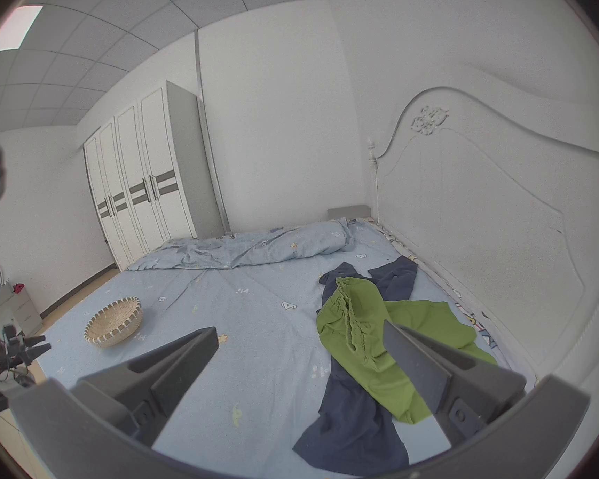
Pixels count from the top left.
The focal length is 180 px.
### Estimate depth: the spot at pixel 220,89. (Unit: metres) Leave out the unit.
1.468

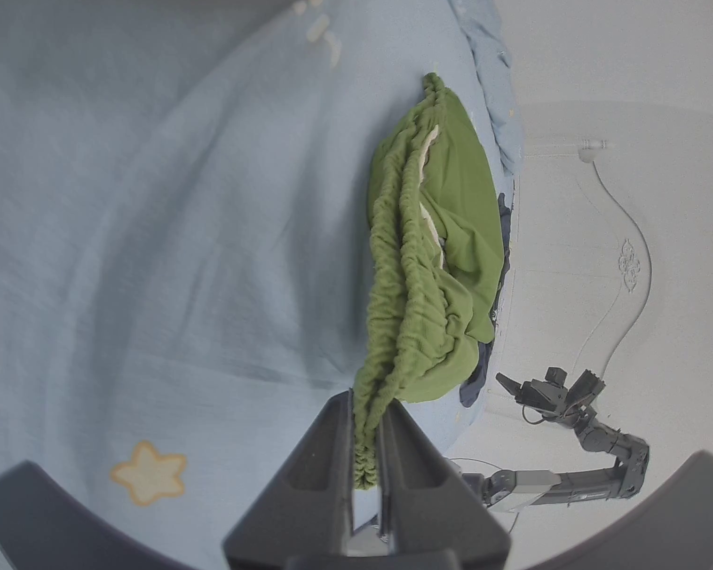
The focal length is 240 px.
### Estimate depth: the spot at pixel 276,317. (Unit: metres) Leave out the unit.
0.119

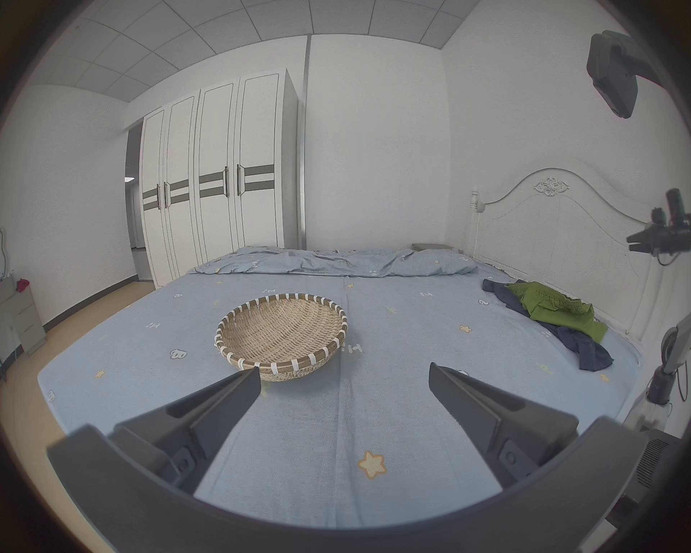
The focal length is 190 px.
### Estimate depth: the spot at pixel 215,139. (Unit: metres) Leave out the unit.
1.082

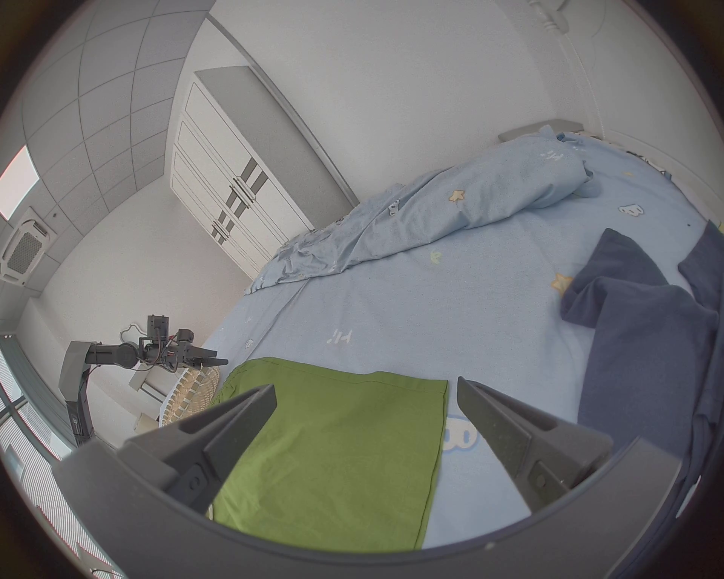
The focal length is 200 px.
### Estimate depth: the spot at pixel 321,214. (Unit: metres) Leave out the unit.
1.337

